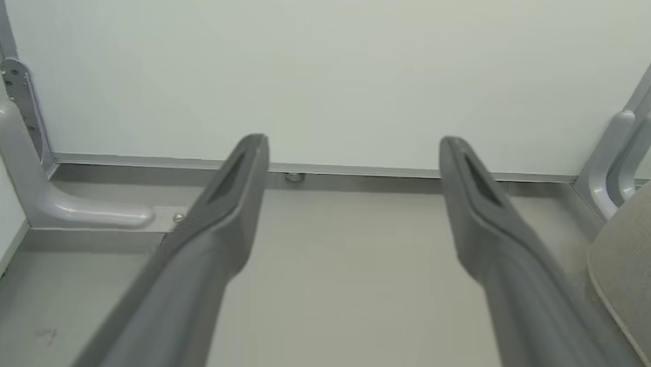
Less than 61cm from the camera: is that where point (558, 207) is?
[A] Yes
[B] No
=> B
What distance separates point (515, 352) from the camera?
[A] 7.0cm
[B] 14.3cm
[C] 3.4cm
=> A
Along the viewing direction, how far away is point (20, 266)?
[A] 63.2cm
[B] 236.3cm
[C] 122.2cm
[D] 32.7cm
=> A
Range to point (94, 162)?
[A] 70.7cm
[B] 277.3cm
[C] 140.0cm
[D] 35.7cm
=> A
